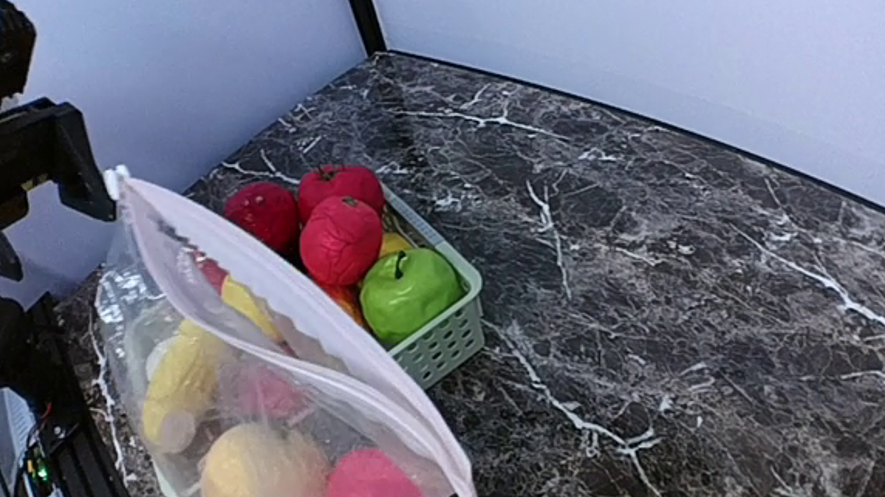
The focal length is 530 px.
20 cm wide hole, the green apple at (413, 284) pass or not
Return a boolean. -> true
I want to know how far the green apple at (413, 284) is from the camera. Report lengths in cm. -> 38.3
